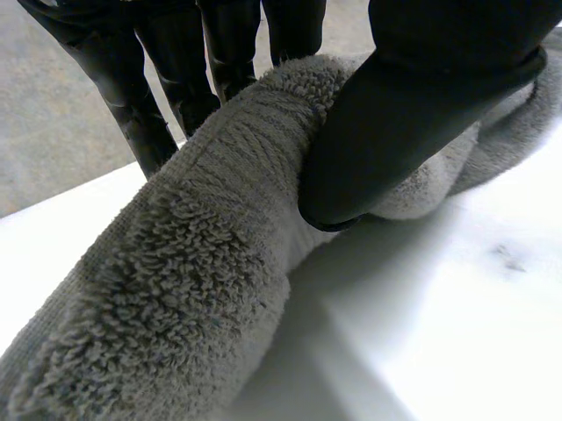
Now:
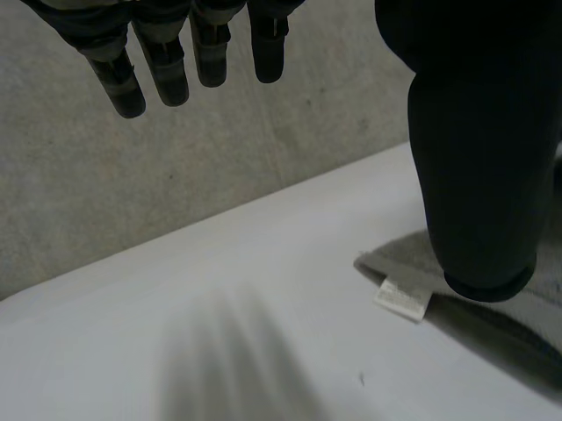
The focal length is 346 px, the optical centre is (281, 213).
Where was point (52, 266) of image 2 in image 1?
[19, 198]
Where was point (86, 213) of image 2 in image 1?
[44, 149]
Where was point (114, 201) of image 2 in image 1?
[69, 136]
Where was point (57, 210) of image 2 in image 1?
[15, 147]
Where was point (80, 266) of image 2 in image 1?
[45, 198]
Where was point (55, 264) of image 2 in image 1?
[22, 197]
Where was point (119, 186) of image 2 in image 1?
[72, 122]
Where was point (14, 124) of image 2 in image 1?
out of view
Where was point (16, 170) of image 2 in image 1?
out of view
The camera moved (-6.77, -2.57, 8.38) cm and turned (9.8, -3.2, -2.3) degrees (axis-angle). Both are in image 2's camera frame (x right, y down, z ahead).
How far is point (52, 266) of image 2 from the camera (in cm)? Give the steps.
In image 1: (19, 198)
Lens distortion: small
Without the rotation = (19, 198) rotated by (-9.8, 3.2, 2.3) degrees = (47, 247)
Parallax in y = 247 − 266 = -19 px
Pixels from centre = 247 − 213 = 34 px
Depth = (focal length × move down − pixels from centre × move ahead) ÷ parallax = (346 × (-2.57) − 34 × 8.38) ÷ (-19) = (-889.22 − 284.92) ÷ (-19) = -1174.14 ÷ (-19) = 61.8 cm
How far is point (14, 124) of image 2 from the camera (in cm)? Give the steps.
In image 1: out of view, so can't triangulate
Depth by eye ≈ 55.1 cm
